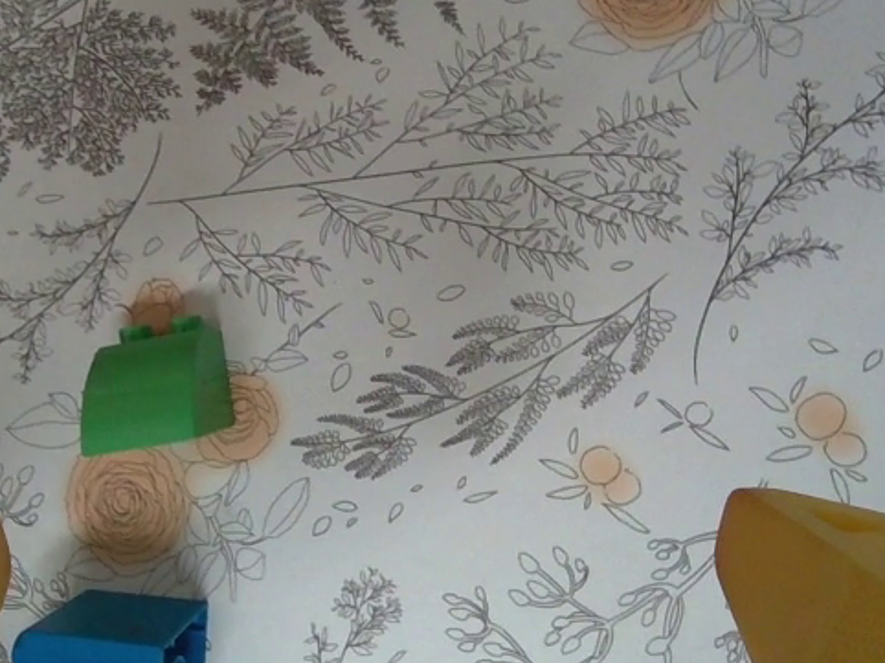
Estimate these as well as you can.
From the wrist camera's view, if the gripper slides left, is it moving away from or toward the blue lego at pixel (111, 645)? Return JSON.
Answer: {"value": "toward"}
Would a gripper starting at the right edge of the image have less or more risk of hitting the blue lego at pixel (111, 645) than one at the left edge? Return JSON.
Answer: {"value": "less"}
